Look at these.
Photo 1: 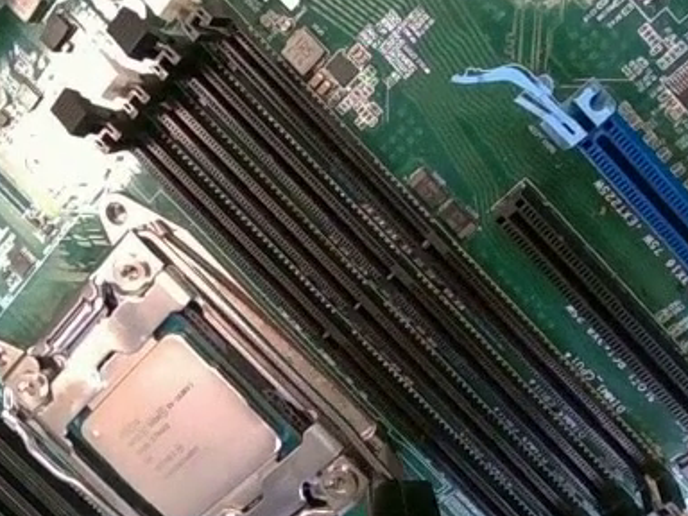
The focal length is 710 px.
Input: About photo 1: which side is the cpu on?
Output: left
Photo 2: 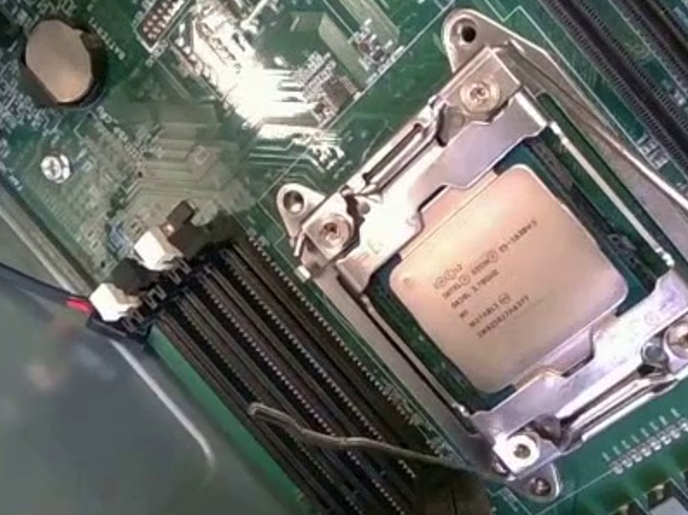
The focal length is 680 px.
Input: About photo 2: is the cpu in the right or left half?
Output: right
